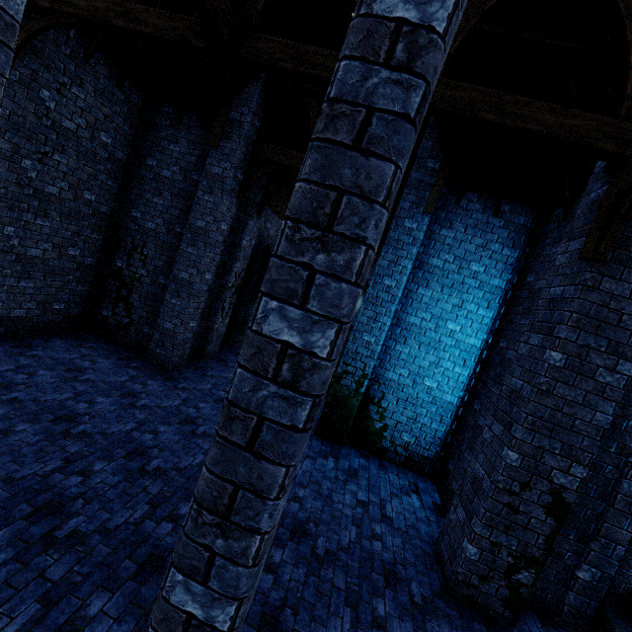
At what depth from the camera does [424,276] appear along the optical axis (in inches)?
314

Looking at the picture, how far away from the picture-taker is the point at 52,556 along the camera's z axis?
135 inches

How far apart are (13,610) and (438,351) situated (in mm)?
7989

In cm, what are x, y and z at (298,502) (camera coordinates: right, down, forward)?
(-31, 331, 562)

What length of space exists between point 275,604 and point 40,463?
3769 mm

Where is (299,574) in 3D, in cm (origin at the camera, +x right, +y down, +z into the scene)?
(-22, 347, 425)

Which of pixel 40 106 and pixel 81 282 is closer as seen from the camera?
pixel 40 106

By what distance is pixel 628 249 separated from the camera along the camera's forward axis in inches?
165

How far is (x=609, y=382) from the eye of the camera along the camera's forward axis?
169 inches

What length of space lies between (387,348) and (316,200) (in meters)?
7.03

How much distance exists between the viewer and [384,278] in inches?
310

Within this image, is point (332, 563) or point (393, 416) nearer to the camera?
point (332, 563)

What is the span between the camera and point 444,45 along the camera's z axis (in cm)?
152

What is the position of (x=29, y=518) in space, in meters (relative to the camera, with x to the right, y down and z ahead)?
(-3.38, 2.39, 3.72)

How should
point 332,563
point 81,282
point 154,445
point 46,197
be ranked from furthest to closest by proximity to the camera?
point 81,282, point 46,197, point 154,445, point 332,563

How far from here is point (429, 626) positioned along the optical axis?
416 cm

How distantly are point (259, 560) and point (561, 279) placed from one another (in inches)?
215

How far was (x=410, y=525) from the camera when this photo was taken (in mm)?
6109

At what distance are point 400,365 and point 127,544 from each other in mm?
6394

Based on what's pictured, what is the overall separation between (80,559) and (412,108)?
5.18 meters

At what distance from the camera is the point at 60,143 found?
24.0 ft

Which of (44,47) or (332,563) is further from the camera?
(44,47)

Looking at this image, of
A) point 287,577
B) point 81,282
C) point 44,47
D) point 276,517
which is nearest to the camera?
point 276,517
